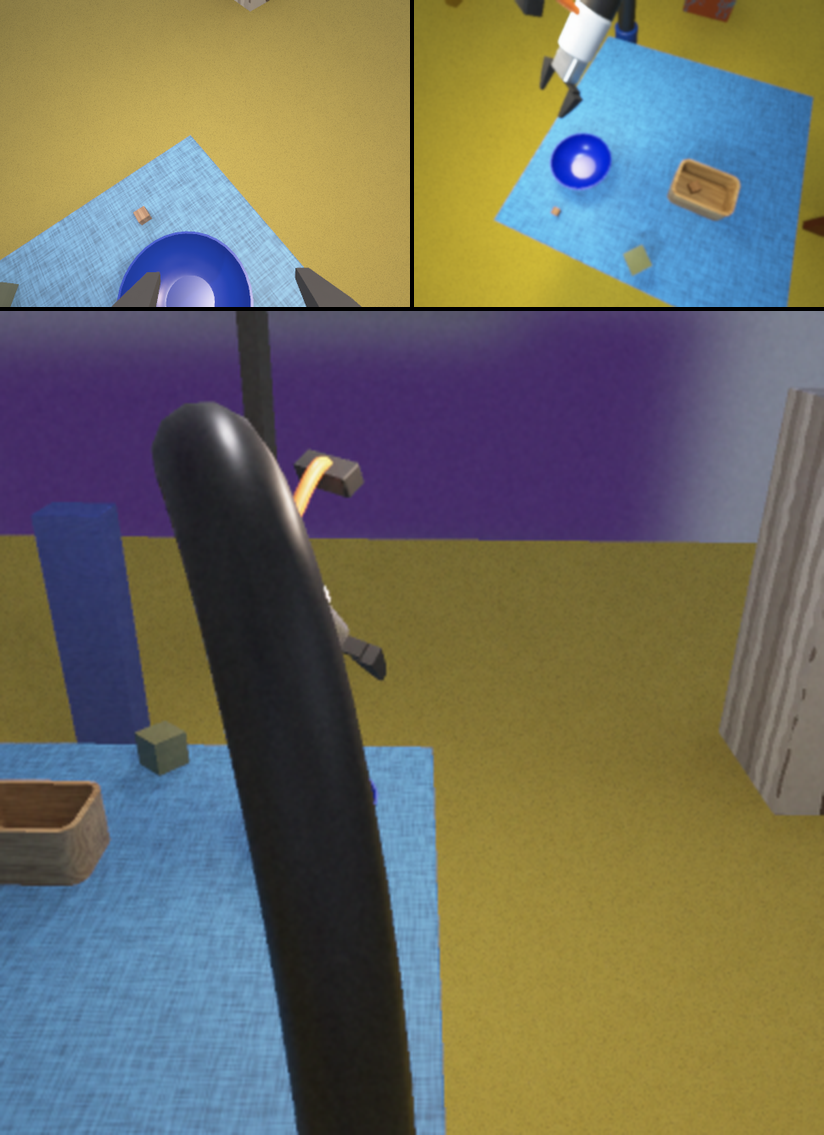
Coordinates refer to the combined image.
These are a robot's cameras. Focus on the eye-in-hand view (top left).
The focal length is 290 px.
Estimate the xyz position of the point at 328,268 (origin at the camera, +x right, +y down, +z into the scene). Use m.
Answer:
(0.509, 0.476, 1.184)

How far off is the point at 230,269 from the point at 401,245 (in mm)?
1152

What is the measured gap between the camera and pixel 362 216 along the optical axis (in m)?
1.271

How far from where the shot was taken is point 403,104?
1526mm

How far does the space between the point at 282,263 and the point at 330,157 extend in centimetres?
114.2

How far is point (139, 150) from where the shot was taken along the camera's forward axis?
1.558 metres

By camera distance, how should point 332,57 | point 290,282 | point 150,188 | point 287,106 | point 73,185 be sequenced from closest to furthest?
point 290,282
point 150,188
point 73,185
point 287,106
point 332,57

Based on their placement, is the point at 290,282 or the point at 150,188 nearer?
the point at 290,282

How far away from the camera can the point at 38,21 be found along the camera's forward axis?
221.3 centimetres

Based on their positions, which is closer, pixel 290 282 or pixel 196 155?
pixel 290 282

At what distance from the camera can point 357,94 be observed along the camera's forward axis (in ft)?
5.213

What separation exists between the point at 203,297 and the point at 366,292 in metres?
1.032

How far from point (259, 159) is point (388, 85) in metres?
0.857

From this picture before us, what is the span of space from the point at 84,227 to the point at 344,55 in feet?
5.884

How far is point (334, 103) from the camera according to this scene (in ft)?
5.174

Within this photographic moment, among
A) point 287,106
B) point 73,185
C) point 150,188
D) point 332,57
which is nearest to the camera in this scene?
point 150,188

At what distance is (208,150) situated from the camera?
1.514m

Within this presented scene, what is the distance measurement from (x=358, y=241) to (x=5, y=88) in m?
2.225

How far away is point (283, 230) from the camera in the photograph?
1.277 metres

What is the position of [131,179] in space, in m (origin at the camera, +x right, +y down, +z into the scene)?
(-0.129, 0.045, 0.502)

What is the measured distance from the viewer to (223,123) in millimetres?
1587

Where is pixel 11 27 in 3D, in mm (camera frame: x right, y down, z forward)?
(-1472, -958, 2211)
